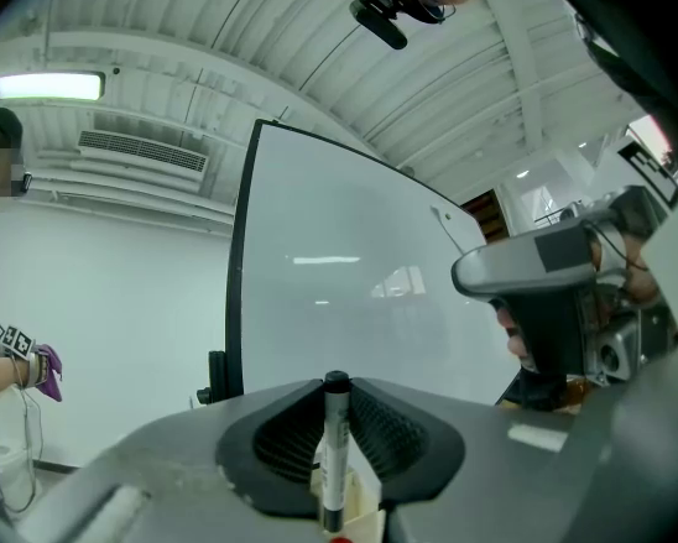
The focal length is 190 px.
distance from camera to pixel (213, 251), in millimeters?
1893 millimeters
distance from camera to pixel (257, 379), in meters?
0.206 meters
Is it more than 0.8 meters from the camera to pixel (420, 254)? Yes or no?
no
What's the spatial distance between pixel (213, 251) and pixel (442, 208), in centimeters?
221.2 centimeters
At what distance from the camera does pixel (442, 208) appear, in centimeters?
72.8 centimeters
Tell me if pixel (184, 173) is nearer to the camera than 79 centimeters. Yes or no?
no
